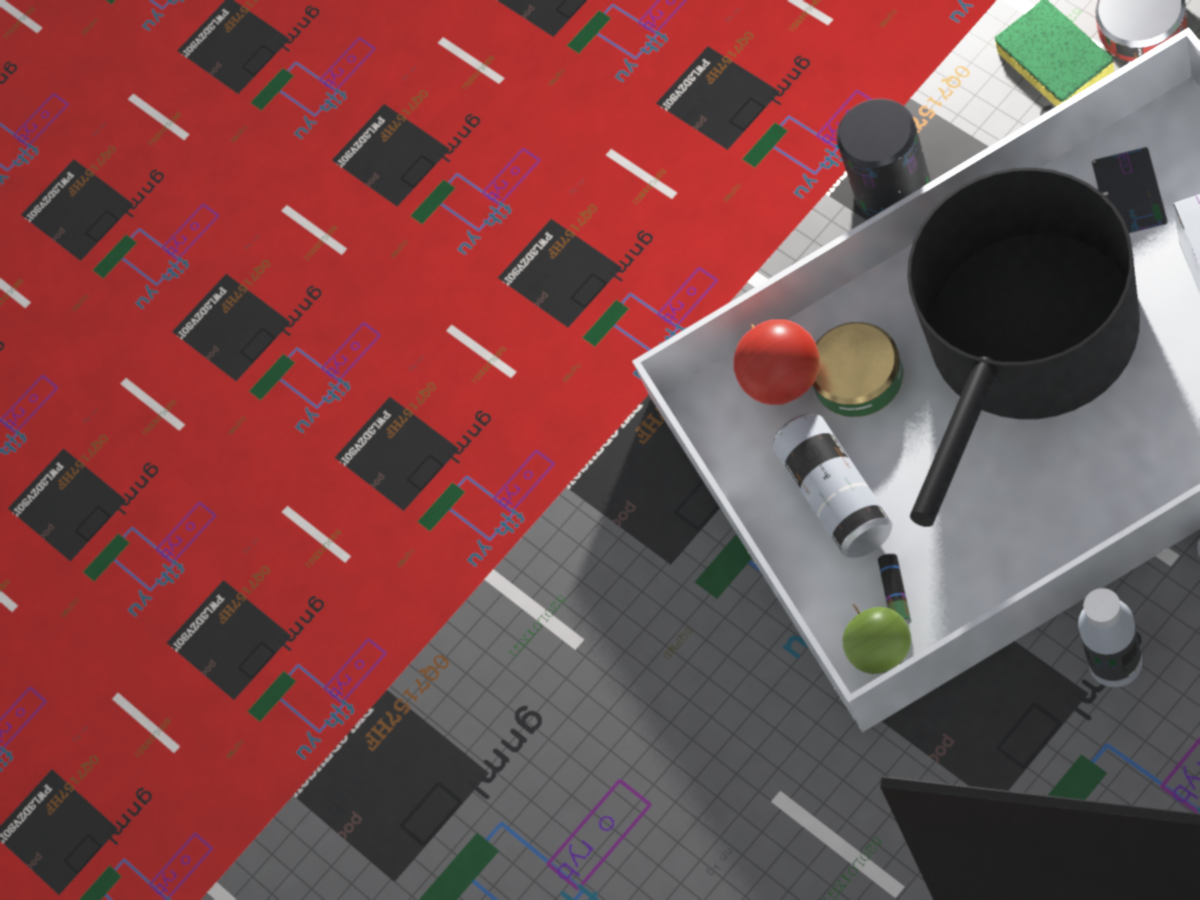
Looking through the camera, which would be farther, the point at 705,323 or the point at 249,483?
the point at 249,483

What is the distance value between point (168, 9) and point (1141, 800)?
7.489 feet

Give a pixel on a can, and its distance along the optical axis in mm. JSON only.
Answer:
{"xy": [832, 485], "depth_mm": 2663}

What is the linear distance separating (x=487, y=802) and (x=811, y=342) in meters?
0.51

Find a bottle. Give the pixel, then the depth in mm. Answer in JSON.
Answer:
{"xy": [1109, 639], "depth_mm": 2493}

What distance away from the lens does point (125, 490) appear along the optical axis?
3.97 m

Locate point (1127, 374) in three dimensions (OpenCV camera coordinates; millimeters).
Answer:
(478, -68, 2700)

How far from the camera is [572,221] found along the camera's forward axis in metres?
3.99

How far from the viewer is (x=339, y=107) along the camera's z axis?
416.1 centimetres

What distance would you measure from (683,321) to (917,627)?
129.2cm

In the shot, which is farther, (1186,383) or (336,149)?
(336,149)

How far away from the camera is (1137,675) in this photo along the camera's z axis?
8.458 ft

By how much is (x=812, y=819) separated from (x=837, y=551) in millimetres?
252

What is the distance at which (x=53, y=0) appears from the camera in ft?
14.33

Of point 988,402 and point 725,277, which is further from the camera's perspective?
point 725,277

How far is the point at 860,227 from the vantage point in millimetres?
2748

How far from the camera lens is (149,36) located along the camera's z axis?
14.095ft

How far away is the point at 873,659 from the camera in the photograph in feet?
8.49

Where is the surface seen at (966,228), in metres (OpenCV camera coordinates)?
(0.337, -0.204, 2.745)
